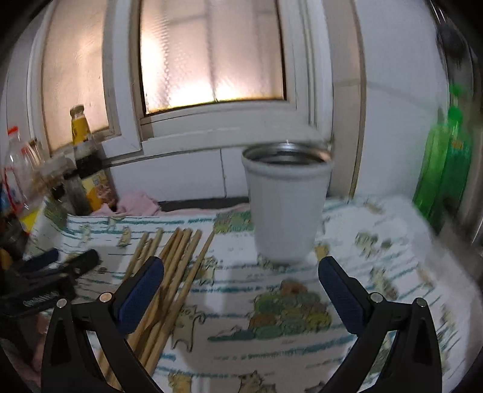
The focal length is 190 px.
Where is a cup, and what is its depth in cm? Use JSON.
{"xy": [287, 208], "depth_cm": 15.8}
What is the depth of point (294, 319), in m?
0.14
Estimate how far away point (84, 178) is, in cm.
25.6
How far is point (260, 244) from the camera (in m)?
0.20
